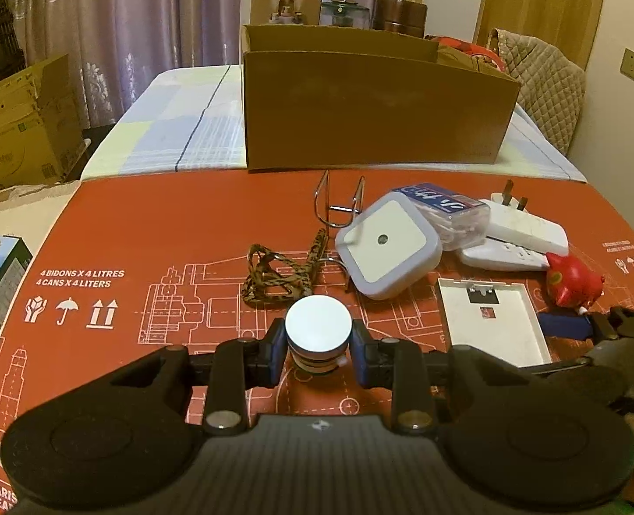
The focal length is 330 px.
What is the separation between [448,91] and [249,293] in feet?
0.957

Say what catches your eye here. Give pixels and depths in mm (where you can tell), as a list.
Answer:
- braided cord (296, 277)
- wire hook (345, 209)
- small round white puck (318, 330): 139 mm
- red mat (152, 230): 264 mm
- quilted chair (543, 95): 684 mm
- brown cardboard box (372, 108): 307 mm

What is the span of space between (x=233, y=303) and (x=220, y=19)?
4.702 ft

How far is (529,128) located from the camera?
55.2 centimetres

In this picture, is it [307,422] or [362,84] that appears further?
[362,84]

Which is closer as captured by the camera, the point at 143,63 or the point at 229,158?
the point at 229,158

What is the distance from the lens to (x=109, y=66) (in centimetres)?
114.1

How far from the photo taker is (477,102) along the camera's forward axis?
1.051 ft

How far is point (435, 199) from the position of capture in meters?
0.251

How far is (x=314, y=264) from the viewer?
0.716 feet

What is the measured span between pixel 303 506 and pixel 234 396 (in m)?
0.036

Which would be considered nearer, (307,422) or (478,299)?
(307,422)

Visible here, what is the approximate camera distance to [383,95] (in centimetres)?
29.7

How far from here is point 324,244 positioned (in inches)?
9.78

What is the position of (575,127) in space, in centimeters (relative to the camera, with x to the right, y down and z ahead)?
(88.4, -43.6, 79.1)

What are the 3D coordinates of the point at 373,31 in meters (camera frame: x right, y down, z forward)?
(0.088, -0.351, 0.417)

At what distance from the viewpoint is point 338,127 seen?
31.8cm

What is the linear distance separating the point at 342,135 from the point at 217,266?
0.624 ft
